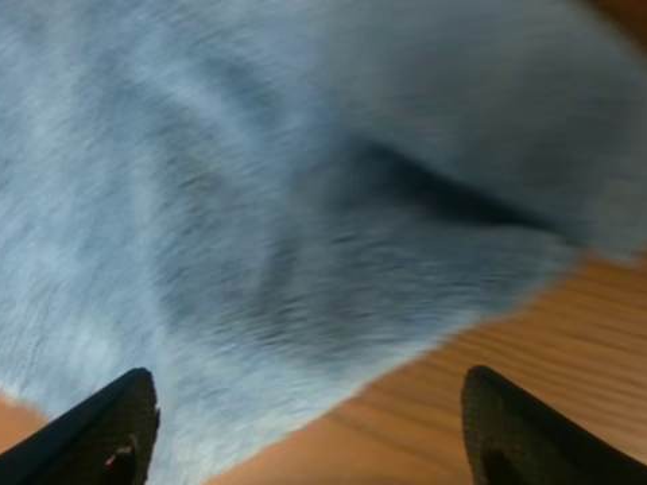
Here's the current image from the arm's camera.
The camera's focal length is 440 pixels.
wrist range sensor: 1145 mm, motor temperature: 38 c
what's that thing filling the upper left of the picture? it's a piece of soft, fuzzy-looking fabric.
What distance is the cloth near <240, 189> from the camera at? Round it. approx. 15 centimeters
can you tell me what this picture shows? a blurry close-up of a crumpled blue-grey cloth lying on a brown wood-grain surface, with two dark gripper fingers at the bottom corners.
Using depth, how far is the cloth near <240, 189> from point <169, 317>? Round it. approx. 6 centimeters
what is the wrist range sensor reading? 1145 mm
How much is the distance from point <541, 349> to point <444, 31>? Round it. approx. 11 centimeters
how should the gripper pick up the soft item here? pinch a raised fold of the fabric between the fingers and lift it slowly so it doesn't slip.
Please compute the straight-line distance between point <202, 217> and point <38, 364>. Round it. approx. 10 centimeters
